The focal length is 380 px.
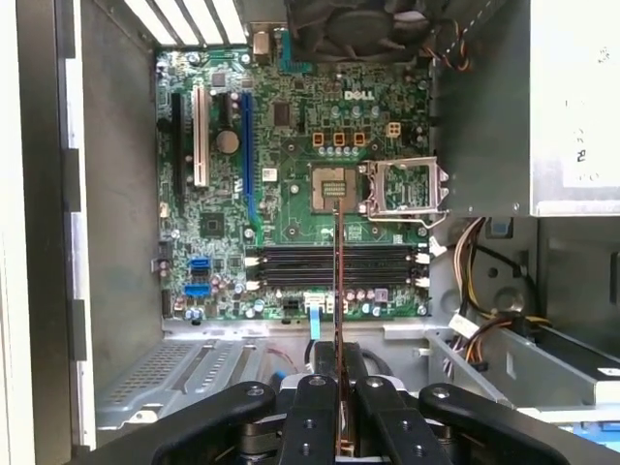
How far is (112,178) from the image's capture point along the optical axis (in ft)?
0.897

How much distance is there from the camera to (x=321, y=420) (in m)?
0.091

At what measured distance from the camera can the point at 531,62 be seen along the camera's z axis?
0.665 feet

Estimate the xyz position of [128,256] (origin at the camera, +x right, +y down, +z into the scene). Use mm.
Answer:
(-141, 15, 294)

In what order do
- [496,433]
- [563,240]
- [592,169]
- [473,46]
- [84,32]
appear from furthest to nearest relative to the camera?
1. [563,240]
2. [473,46]
3. [84,32]
4. [592,169]
5. [496,433]

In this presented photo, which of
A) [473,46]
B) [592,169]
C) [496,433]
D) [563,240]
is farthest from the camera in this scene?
[563,240]

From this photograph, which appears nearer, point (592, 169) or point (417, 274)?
point (592, 169)

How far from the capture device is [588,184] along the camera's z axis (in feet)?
0.676

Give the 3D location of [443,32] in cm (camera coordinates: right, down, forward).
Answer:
(10.0, -15.4, 28.6)

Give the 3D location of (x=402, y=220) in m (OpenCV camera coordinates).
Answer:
(0.080, -0.014, 0.334)

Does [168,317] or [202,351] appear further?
[168,317]

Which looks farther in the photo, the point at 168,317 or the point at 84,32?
the point at 168,317

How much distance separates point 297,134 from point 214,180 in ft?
0.281

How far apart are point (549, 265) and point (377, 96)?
21.8 centimetres

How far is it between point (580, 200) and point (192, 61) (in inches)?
12.37

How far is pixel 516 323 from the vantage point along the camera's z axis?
302mm

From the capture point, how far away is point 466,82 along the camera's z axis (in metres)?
0.285

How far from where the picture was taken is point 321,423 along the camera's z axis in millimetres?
90

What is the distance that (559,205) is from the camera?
20.7 centimetres

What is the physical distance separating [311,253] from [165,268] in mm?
130

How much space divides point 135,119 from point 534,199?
293 millimetres

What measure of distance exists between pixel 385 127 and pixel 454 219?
4.25 inches

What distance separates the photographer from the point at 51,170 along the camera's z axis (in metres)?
0.188
